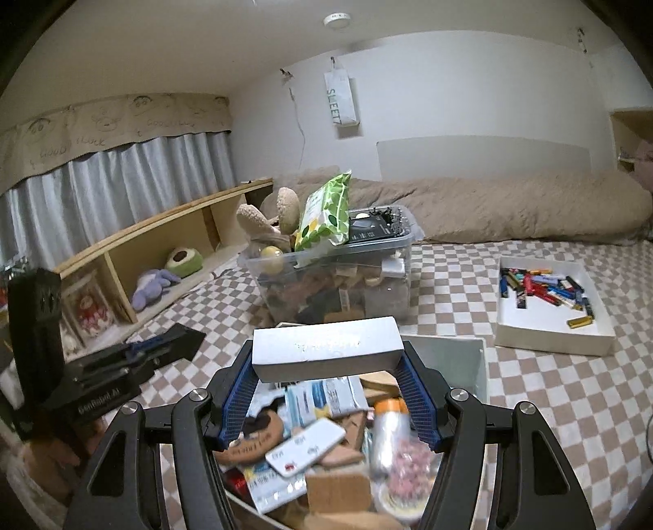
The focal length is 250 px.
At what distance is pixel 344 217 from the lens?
45.6 centimetres

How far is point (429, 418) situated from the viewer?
0.212ft

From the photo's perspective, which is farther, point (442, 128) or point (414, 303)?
point (442, 128)

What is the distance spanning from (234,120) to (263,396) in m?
1.56

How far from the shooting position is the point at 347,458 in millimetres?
200

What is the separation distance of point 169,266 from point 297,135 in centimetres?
91.4

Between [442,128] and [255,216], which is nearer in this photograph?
[255,216]

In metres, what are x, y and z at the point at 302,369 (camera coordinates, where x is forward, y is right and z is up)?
(0.098, -0.011, -0.037)

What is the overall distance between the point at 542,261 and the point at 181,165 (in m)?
1.53

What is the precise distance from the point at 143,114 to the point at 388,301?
1308 mm

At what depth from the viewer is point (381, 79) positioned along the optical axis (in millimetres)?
889

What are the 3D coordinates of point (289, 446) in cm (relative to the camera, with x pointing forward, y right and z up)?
(21.4, -4.0, -16.9)

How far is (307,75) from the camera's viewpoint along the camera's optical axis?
983 mm

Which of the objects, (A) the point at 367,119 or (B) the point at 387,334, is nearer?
(B) the point at 387,334

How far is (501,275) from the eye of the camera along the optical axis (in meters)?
0.54

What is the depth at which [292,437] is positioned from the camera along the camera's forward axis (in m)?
0.23

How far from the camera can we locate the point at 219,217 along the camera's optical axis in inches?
46.31

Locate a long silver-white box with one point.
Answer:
[327,351]
